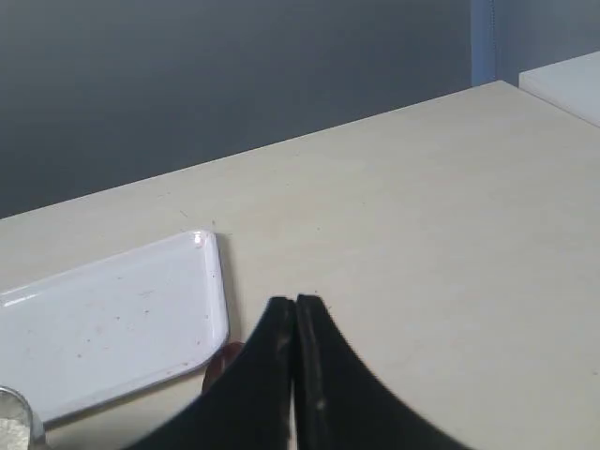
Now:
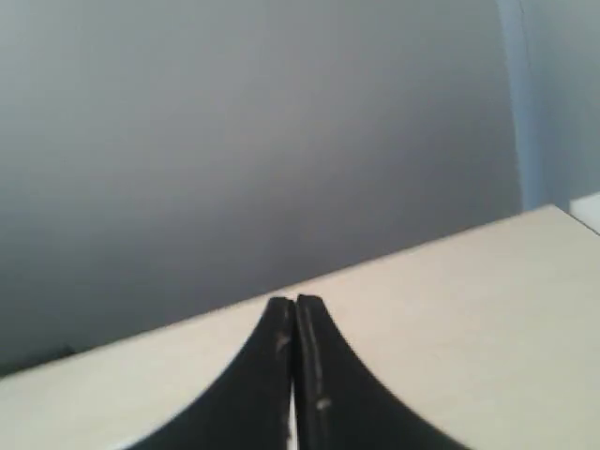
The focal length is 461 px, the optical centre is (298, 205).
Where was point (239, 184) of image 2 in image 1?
[167, 47]
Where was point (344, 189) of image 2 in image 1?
[285, 69]
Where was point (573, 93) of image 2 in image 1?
out of view
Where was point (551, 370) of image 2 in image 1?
[474, 203]
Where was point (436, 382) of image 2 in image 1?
[352, 217]
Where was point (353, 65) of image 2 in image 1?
out of view
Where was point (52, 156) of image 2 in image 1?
out of view
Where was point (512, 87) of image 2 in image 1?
out of view
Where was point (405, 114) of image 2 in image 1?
out of view
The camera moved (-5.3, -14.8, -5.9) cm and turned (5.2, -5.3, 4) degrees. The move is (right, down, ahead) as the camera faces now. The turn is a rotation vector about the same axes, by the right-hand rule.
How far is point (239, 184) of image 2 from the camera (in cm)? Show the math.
In image 1: (167, 47)
Lens distortion: small
Without the rotation = (167, 47) rotated by (-5.2, 5.3, -4) degrees = (206, 103)
Shift in y = 103 − 184 = -81 px
Pixels from centre = 103 − 205 = -102 px
Depth = (focal length × move down − pixels from centre × move ahead) / shift = (461 × (-14.8) − (-102) × (-5.9)) / (-81) = (-6822.8 − 601.8) / (-81) = -7424.6 / (-81) = 91.7 cm
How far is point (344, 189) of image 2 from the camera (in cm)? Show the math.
In image 1: (285, 69)
Lens distortion: small
Without the rotation = (285, 69) rotated by (-5.2, 5.3, -4) degrees = (320, 113)
Shift in y = 113 − 189 = -76 px
Pixels from centre = 113 − 205 = -92 px
Depth = (focal length × move down − pixels from centre × move ahead) / shift = (461 × (-14.8) − (-92) × (-5.9)) / (-76) = (-6822.8 − 542.8) / (-76) = -7365.6 / (-76) = 96.9 cm
